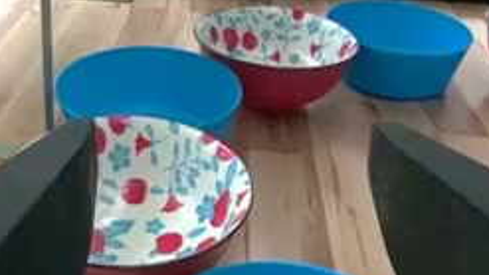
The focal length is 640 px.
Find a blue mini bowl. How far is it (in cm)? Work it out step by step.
Position in the image: (163, 84)
Opposite edges: (60, 76), (240, 99)
Span in the image = sqrt((240 - 60)^2 + (99 - 76)^2) = 181 px
Actual span: about 11.9 cm
Depth = focal length * actual span / span in the image = 640 * 11.9 / 181 = 42.1 cm
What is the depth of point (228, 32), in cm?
51.4
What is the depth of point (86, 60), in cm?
43.9
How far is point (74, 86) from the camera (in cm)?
42.5
